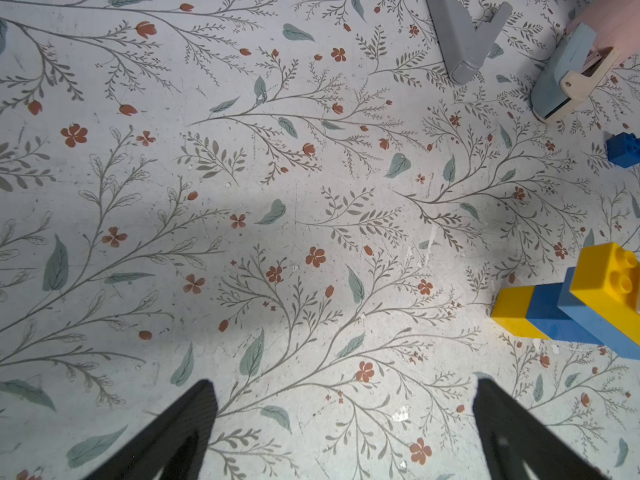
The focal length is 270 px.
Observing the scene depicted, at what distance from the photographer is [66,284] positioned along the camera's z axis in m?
0.195

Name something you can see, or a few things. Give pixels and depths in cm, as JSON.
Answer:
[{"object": "loose blue brick", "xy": [625, 149], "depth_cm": 31.3}, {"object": "blue building block", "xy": [575, 316], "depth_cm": 17.1}]

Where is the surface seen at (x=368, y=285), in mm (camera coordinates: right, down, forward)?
(43, 37, 232)

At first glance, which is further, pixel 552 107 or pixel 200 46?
pixel 552 107

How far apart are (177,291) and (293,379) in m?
0.105

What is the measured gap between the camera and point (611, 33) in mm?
323

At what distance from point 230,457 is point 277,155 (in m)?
0.216

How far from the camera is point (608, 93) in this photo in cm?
35.9

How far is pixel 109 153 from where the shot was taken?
0.713 ft

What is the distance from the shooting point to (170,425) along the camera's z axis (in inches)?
2.98

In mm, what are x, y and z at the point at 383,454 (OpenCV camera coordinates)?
(50, 155, 205)

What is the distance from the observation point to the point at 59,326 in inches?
7.44

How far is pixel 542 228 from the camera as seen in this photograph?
283mm

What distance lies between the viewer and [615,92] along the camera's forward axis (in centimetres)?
36.4

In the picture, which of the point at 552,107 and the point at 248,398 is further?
the point at 552,107

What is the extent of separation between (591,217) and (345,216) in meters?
0.316

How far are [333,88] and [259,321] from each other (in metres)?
0.217

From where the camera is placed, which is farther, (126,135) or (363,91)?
(363,91)
